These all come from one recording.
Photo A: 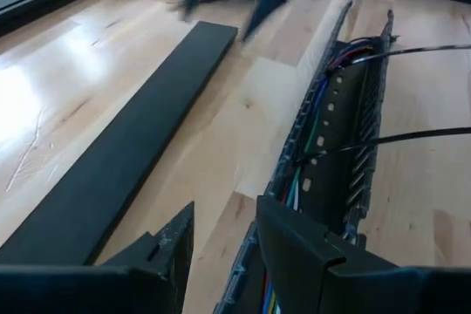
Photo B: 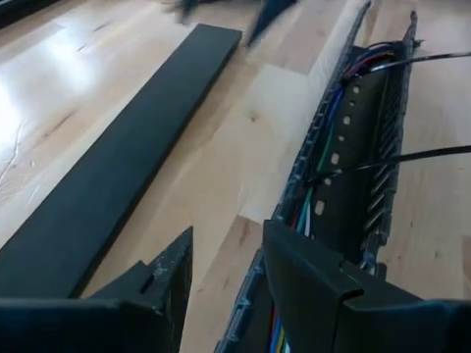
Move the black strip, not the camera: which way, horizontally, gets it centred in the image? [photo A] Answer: right
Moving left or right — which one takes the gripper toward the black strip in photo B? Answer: left
